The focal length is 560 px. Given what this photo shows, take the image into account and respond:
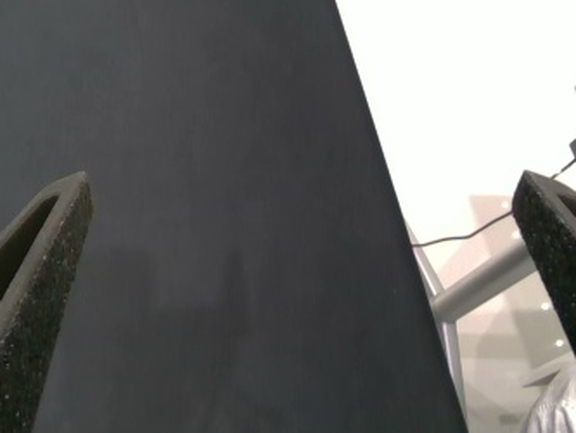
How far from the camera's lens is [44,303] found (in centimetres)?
9.4

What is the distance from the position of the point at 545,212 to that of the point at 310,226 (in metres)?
0.330

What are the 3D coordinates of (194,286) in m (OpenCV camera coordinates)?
(-0.066, 0.049, 0.391)

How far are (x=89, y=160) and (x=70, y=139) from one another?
0.023 m

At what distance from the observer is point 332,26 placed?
567mm

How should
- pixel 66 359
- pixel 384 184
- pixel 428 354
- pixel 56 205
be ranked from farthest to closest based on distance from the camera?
1. pixel 384 184
2. pixel 428 354
3. pixel 66 359
4. pixel 56 205

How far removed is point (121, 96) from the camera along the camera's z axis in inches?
17.79

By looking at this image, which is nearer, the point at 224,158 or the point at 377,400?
the point at 377,400

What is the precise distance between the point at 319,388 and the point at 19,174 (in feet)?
0.852

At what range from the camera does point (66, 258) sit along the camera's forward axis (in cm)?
10.6

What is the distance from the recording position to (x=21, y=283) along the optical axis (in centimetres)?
8.8

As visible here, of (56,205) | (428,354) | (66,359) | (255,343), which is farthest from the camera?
(428,354)

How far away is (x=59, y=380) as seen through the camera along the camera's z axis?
33.5 centimetres

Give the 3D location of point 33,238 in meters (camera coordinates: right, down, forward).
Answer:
(-0.047, 0.004, 0.100)

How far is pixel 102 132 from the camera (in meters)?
0.430

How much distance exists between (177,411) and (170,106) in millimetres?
243

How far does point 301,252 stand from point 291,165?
79 mm

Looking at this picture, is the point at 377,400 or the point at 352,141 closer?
the point at 377,400

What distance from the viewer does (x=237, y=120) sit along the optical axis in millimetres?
475

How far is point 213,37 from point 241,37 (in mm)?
27

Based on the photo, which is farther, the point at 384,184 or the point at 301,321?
the point at 384,184

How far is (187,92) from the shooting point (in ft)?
1.554

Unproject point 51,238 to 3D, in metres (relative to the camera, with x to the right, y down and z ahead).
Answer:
(-0.043, 0.004, 0.099)
